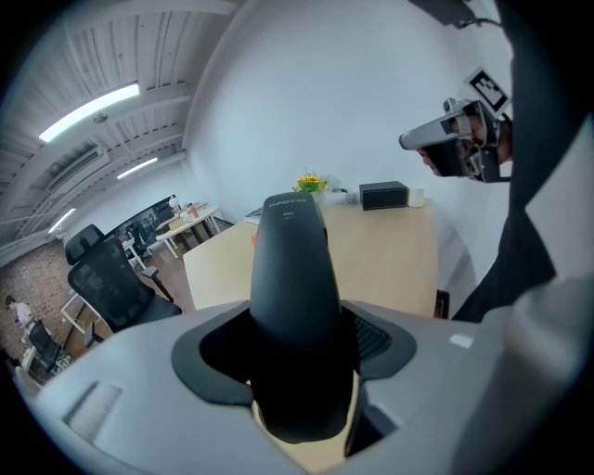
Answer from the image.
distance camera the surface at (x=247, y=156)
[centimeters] Around 143.9 cm.
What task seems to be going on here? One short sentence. It's not clear, but someone wearing a headset seems to be working with the device at a table.
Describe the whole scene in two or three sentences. A fisheye view looks past a grey and black device toward a light wood table with yellow flowers and a black box on it. On the left is an office area with black mesh chairs, desks, a few people and strip lights on the ceiling. On the right, someone in dark clothing is wearing a headset over their face, next to a plain white wall.
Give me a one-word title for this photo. Office
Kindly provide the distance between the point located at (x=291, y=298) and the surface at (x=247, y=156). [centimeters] Around 175.6 cm.
